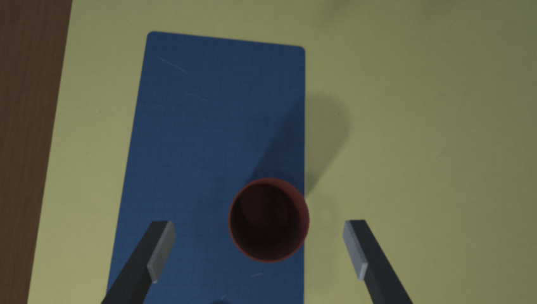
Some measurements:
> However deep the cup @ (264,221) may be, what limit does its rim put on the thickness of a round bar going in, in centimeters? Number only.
6.8
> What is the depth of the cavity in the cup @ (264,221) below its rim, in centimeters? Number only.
9.3
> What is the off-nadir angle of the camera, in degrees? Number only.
13
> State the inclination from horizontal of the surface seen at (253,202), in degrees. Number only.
0
